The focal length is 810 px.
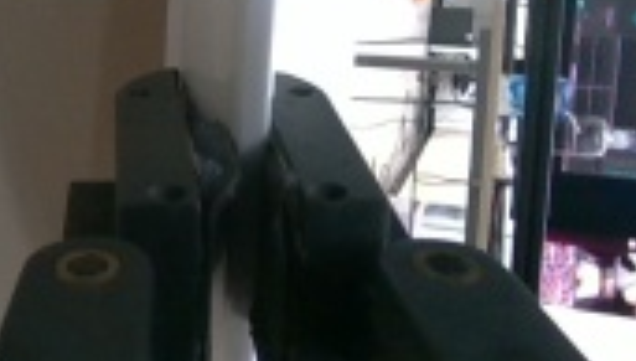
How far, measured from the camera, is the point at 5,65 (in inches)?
5.18

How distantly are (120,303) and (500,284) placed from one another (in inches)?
1.25

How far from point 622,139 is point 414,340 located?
6.307 ft

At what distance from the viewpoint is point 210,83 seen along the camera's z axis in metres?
0.10

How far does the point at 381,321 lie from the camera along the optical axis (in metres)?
0.07

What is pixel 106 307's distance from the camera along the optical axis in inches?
2.58

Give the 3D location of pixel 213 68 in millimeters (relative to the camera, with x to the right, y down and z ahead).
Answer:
(-13, -14, 99)

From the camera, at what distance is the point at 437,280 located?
0.07 meters

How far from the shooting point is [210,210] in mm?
87

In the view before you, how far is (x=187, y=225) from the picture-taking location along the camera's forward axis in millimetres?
79

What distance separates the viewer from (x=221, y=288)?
0.09m

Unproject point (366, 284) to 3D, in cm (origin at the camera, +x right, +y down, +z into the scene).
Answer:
(0.4, 1.0, 8.0)

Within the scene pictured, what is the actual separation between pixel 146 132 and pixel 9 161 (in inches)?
2.20

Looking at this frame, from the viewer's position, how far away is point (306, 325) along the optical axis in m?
0.08

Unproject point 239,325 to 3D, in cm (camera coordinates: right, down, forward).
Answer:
(-0.9, 1.6, 9.5)
